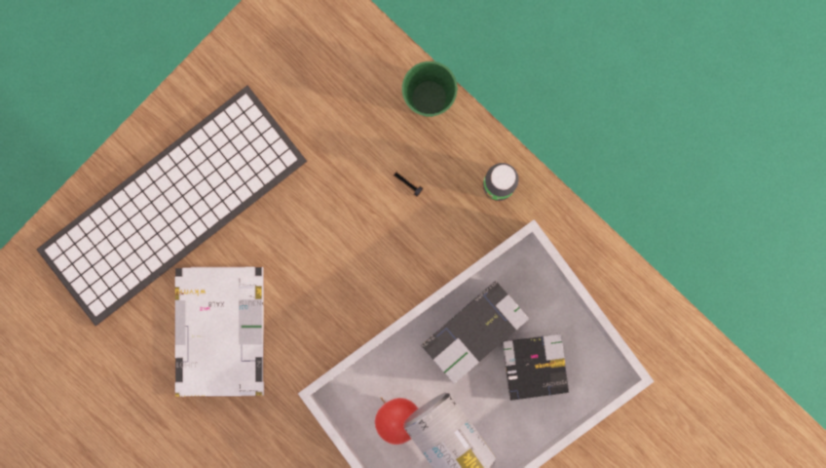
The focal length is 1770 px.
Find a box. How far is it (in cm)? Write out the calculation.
Pixel: (535, 367)
Endpoints: (531, 337), (539, 396)
Apparent size = √((539 − 531)² + (396 − 337)²) = 60 px
True size ≈ 7.8 cm
Depth = focal length × true size / apparent size = 1770 × 7.8 / 60 = 230.1 cm
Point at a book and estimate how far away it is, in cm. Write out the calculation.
Pixel: (219, 331)
Endpoints: (219, 267), (219, 395)
Apparent size = 395 − 267 = 128 px
True size ≈ 16.9 cm
Depth = focal length × true size / apparent size = 1770 × 16.9 / 128 = 233.7 cm
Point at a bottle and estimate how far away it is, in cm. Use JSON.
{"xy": [501, 181], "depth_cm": 225.4}
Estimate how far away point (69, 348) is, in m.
2.366
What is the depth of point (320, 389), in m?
2.359
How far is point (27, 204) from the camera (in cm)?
302.7
